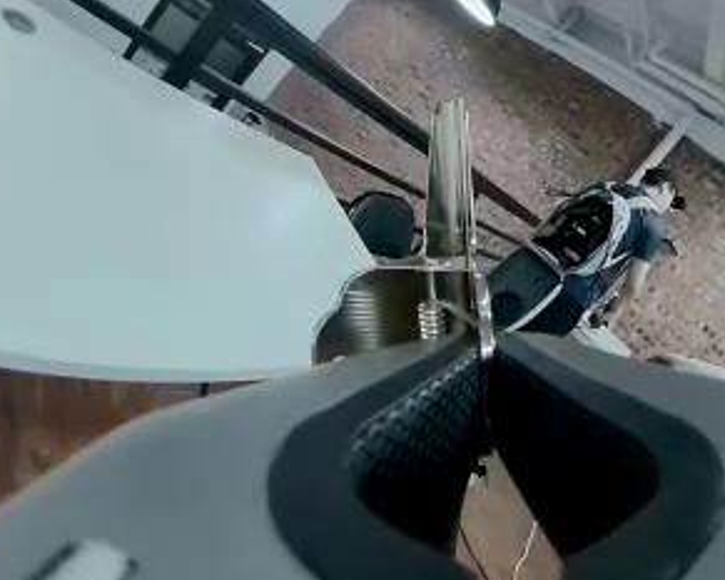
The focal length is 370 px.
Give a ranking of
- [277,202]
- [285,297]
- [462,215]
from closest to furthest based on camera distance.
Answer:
1. [462,215]
2. [285,297]
3. [277,202]

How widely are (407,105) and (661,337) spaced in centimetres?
377.2

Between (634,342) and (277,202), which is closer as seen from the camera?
(277,202)

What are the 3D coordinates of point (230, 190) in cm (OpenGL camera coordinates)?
(-23.5, 16.1, -66.4)

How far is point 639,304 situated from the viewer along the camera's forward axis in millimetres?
2558

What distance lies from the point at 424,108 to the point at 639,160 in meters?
2.578

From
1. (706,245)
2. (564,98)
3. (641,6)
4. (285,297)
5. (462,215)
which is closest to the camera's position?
(462,215)

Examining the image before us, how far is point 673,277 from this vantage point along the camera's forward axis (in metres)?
2.370

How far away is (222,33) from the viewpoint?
0.789 m

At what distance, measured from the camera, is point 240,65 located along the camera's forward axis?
585.3 cm

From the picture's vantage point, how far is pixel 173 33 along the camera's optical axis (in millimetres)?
5046

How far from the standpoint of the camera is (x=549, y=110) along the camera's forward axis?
3091 millimetres

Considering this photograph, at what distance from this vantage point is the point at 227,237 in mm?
582

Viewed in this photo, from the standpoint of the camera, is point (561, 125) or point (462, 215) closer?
point (462, 215)

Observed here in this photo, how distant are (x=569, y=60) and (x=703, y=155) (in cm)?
171.5

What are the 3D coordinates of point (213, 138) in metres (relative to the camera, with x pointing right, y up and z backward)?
(-0.311, 0.280, -0.729)

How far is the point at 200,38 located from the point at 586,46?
3.609 m

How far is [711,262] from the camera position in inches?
85.18

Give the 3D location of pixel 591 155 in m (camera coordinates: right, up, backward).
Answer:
(2.043, 1.131, -2.821)

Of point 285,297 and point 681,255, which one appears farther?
point 681,255

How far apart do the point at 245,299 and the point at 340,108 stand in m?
5.198

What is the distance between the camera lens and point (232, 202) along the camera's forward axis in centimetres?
64.6

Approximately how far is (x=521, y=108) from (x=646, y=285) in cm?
216.1
